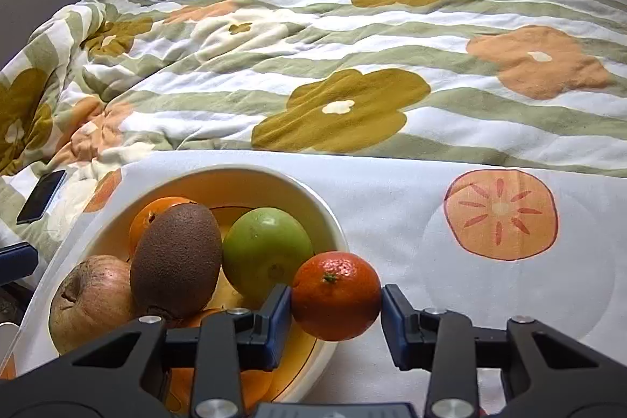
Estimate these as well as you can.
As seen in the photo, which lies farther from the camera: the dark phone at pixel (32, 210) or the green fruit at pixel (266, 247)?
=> the dark phone
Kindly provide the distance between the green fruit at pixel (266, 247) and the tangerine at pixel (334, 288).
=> 3 inches
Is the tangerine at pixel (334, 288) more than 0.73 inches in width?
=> yes
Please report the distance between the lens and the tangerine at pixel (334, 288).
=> 5 inches
